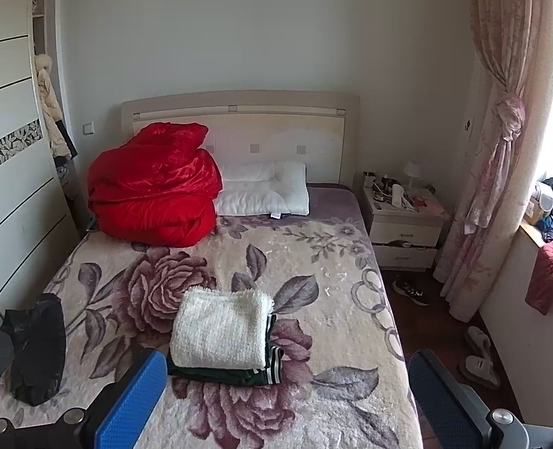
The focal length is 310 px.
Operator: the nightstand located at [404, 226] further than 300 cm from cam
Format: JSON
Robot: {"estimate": false}
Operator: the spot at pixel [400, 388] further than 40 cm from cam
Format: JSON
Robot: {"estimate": true}
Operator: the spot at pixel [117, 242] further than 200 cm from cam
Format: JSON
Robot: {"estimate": false}
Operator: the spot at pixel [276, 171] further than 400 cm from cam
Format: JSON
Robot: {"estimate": false}
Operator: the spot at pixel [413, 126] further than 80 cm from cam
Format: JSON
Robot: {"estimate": true}
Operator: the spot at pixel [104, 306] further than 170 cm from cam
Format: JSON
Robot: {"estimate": false}
